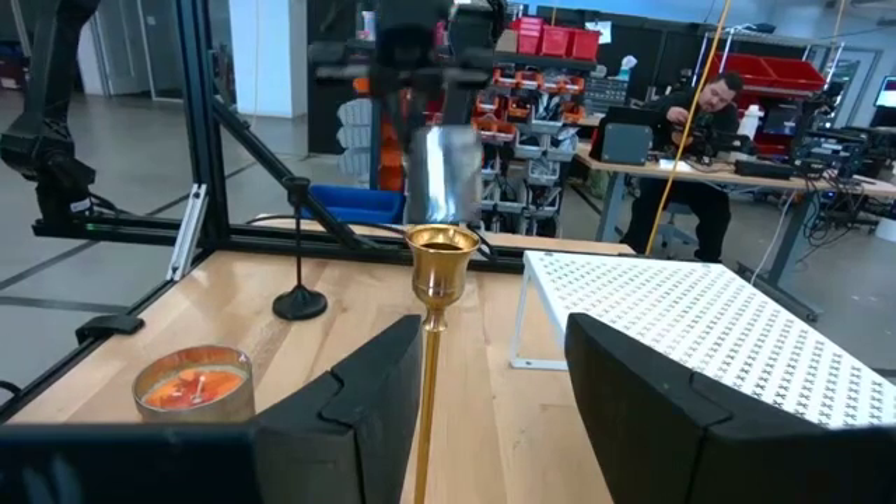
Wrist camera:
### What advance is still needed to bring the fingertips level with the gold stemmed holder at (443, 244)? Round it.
approximately 9cm

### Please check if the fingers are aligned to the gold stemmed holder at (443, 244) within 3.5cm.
yes

